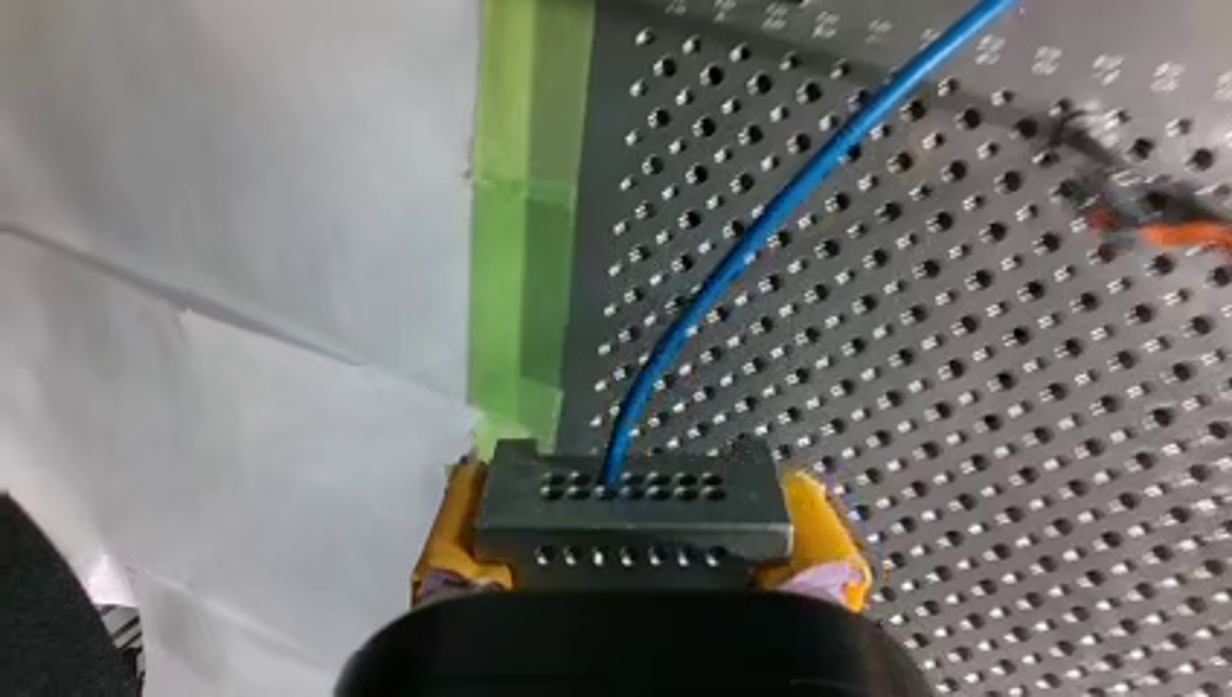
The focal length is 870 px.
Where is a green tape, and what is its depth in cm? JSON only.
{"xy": [501, 277], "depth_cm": 42.1}
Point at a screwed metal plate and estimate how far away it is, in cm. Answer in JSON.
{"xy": [969, 361], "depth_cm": 36.5}
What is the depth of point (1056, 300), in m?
0.345
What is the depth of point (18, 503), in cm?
63.6
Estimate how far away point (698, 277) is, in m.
0.388
